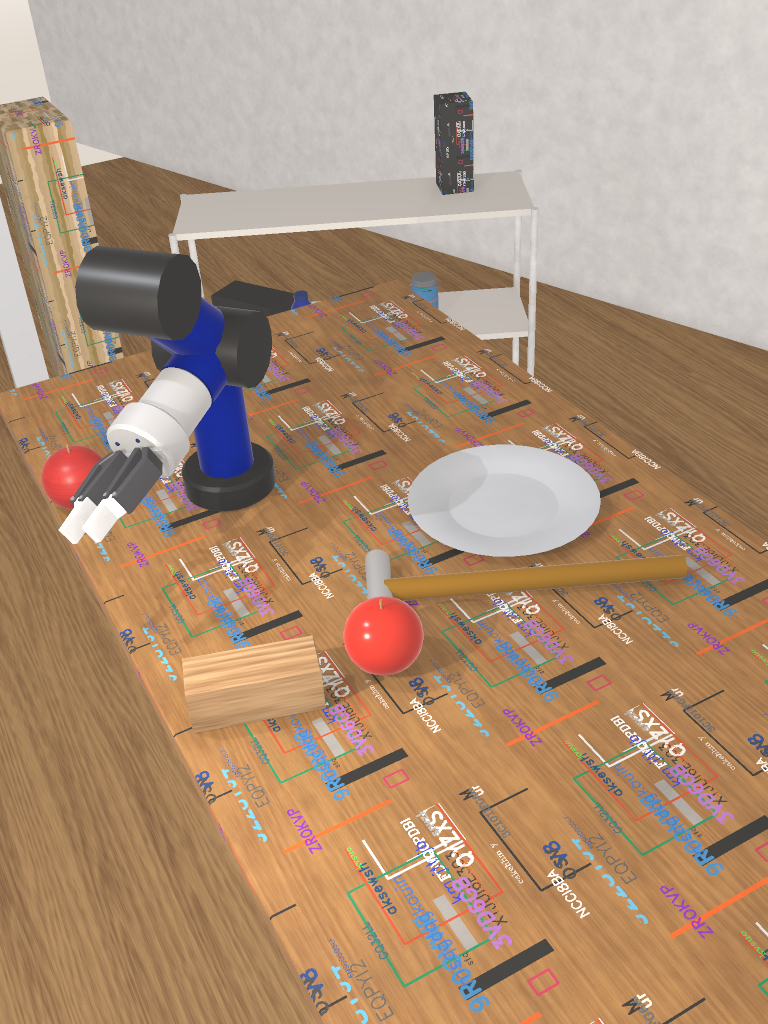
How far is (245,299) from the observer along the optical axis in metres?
2.464

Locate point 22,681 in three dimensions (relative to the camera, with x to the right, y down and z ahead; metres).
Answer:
(-0.806, 0.378, 2.441)

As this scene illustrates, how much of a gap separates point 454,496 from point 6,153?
1.738m

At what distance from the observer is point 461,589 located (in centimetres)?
115.6

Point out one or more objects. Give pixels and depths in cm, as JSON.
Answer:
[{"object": "plate", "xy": [504, 500], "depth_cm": 130.1}]

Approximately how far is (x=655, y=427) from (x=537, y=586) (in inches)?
82.23

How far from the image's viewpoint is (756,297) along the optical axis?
3389mm

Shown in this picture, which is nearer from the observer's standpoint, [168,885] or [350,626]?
[350,626]

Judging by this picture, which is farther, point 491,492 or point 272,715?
point 491,492

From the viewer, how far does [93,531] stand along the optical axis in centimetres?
105.8

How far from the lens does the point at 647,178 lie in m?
3.451

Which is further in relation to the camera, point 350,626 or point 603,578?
point 603,578

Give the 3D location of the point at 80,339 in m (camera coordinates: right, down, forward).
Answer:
(-0.769, -0.437, 2.775)

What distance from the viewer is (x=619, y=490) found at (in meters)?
1.311

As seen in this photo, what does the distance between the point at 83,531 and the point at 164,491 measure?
27.4 centimetres

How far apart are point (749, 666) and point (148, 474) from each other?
0.619m

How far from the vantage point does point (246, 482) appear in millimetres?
1307

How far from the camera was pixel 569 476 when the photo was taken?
4.329ft
